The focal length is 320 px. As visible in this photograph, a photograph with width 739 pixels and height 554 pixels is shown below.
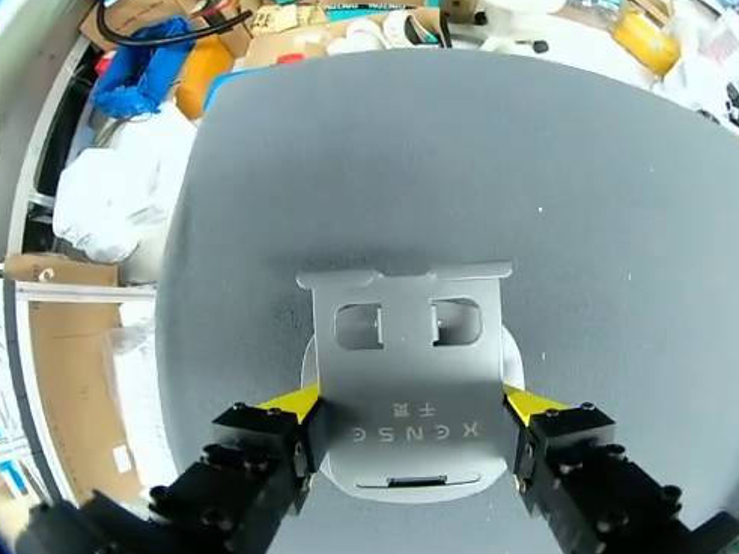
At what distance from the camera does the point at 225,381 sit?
0.153 meters

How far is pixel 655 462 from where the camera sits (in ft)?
0.362

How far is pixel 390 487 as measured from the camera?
3.73 inches

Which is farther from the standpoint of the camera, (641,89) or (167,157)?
(167,157)

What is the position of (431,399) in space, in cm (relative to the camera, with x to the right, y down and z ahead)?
(1.8, 3.8, 9.2)

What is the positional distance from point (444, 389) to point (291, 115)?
15.5 centimetres

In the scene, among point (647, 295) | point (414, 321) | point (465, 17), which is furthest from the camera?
point (465, 17)

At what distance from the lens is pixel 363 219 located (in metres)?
0.146

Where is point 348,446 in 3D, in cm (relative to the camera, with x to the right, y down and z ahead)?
(-0.9, 5.6, 9.5)

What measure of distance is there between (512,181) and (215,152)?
16.5cm

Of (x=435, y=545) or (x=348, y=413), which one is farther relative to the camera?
(x=435, y=545)

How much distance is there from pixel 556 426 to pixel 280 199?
0.150 meters

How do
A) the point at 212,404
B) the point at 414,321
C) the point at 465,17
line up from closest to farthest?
the point at 414,321
the point at 212,404
the point at 465,17

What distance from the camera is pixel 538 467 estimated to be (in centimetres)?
6.2

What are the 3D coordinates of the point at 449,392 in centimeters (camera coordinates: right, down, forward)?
(2.4, 3.6, 9.1)

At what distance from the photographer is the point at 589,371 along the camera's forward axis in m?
0.125

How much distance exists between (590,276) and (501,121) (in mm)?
91

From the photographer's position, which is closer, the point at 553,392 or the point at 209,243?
the point at 553,392

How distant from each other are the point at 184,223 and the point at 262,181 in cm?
5.7

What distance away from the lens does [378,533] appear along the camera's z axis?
5.37 inches

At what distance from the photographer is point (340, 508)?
140 millimetres

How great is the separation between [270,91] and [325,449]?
185 millimetres

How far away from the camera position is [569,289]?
0.129m
